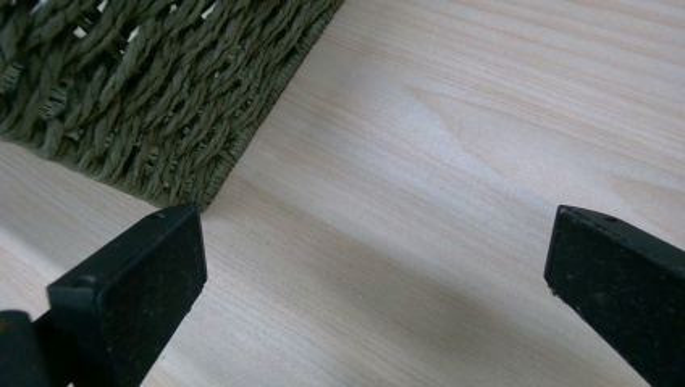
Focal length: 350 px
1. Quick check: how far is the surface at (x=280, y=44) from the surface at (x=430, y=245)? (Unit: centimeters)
Approximately 10.2 centimeters
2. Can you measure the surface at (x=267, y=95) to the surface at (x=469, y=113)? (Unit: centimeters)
Approximately 8.7 centimeters
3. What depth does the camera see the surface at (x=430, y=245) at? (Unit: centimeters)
Approximately 13.6 centimeters
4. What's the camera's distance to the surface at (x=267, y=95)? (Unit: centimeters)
Approximately 15.5 centimeters
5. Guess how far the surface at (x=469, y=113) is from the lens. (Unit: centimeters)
Approximately 14.8 centimeters
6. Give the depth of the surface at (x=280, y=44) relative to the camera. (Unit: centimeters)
Approximately 14.5 centimeters
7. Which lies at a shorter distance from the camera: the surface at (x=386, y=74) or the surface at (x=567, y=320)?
The surface at (x=567, y=320)
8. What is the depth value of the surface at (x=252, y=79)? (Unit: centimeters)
Approximately 14.0 centimeters
